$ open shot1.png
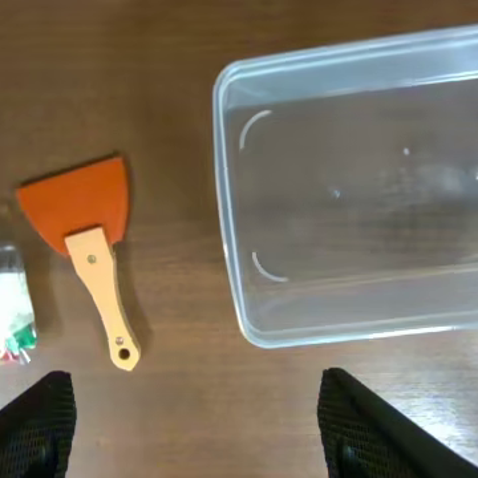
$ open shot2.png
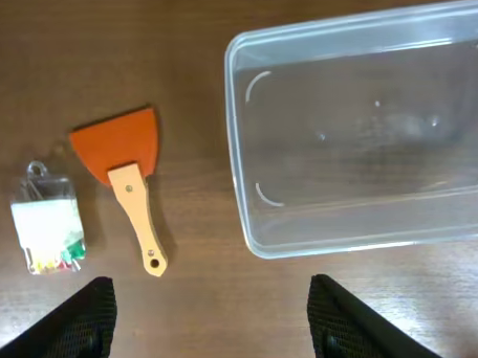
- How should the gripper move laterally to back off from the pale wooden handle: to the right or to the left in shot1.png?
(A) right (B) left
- (A)
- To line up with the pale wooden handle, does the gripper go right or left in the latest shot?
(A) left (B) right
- (A)
